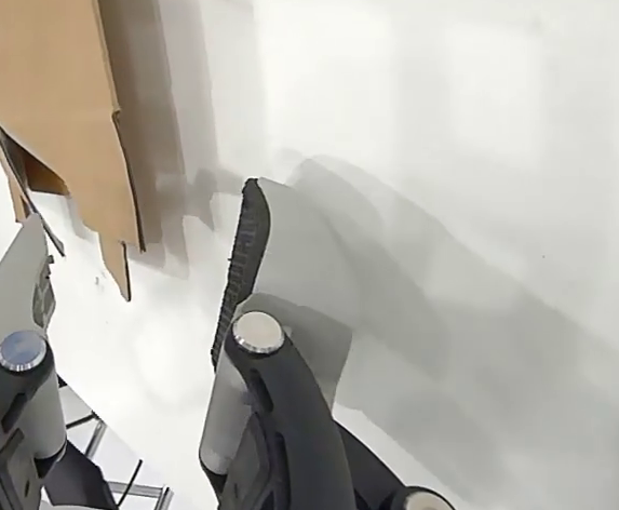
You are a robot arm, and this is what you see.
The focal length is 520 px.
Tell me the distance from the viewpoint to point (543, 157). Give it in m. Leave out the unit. 0.082
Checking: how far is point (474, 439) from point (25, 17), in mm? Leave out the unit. 149
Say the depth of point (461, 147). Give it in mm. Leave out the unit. 89
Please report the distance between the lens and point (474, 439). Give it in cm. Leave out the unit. 10.8
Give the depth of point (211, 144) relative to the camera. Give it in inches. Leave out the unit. 4.9
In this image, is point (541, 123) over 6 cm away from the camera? yes
